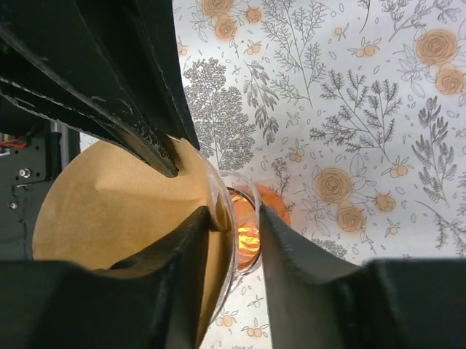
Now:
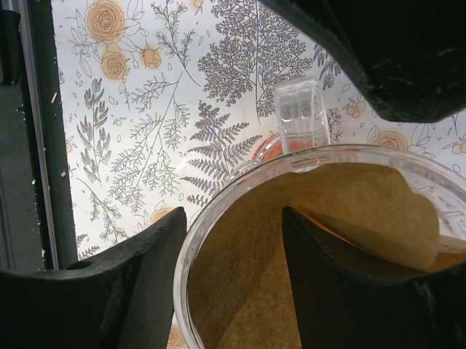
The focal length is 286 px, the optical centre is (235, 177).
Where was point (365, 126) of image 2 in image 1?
[308, 167]
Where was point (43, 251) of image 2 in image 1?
hidden
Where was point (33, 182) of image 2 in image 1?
hidden
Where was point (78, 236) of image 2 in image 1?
hidden
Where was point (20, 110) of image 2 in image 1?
hidden
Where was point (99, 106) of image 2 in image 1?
hidden
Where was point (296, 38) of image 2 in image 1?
[240, 113]
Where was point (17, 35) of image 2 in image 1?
[58, 146]
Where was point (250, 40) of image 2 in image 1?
[207, 120]
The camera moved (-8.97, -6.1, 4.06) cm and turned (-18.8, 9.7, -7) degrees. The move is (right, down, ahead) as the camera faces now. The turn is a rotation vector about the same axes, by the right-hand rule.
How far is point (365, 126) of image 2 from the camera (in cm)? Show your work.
In image 1: (308, 167)
Lens distortion: small
Corrected for the turn = (308, 167) rotated by (18.8, -9.7, 7) degrees = (267, 77)
Parallax in x = 267 - 365 = -98 px
Pixels from centre = 267 - 235 = 32 px
Depth = (focal length * move right - pixels from centre * move ahead) / parallax = (286 * (-8.97) - 32 * 4.06) / (-98) = (-2565.42 - 129.92) / (-98) = -2695.34 / (-98) = 27.5 cm
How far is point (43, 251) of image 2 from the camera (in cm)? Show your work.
In image 1: hidden, so can't triangulate
Depth ≈ 33.9 cm
